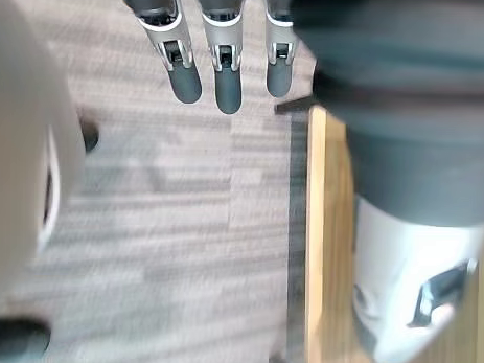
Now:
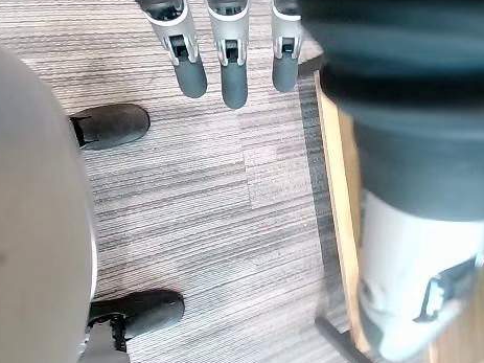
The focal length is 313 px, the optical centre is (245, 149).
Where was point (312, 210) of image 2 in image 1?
[285, 241]
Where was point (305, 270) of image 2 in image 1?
[269, 301]
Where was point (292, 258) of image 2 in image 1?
[258, 287]
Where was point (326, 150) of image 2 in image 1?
[309, 182]
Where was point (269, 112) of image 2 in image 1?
[260, 138]
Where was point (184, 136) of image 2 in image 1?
[178, 145]
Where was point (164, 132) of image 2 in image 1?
[160, 137]
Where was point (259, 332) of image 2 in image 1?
[213, 360]
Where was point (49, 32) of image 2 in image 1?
[73, 22]
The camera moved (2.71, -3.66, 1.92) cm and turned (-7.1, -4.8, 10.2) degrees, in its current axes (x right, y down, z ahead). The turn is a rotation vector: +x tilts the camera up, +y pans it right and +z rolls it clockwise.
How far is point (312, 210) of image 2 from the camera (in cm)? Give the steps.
Same point in image 1: (285, 241)
Lens distortion: small
Corrected for the turn = (285, 241) rotated by (7.1, 4.8, -10.2) degrees = (323, 191)
Disparity in y = 191 − 210 = -19 px
Pixels from centre = 191 − 149 = 42 px
Depth = (focal length × move down − pixels from centre × move ahead) / disparity = (313 × (-3.66) − 42 × 1.92) / (-19) = (-1145.58 − 80.64) / (-19) = -1226.22 / (-19) = 64.5 cm
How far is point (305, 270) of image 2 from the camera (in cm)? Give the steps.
Same point in image 1: (269, 301)
Lens distortion: small
Corrected for the turn = (269, 301) rotated by (7.1, 4.8, -10.2) degrees = (316, 249)
Disparity in y = 249 − 270 = -21 px
Pixels from centre = 249 − 149 = 100 px
Depth = (focal length × move down − pixels from centre × move ahead) / disparity = (313 × (-3.66) − 100 × 1.92) / (-21) = (-1145.58 − 192) / (-21) = -1337.58 / (-21) = 63.7 cm
